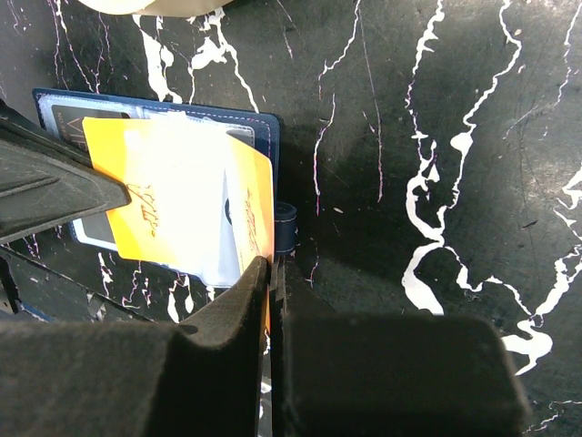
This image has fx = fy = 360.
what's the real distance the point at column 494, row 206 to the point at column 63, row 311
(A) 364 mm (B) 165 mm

(A)

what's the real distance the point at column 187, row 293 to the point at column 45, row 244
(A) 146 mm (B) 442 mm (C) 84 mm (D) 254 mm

(A)

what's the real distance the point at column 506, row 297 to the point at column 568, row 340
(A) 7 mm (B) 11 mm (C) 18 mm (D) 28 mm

(D)

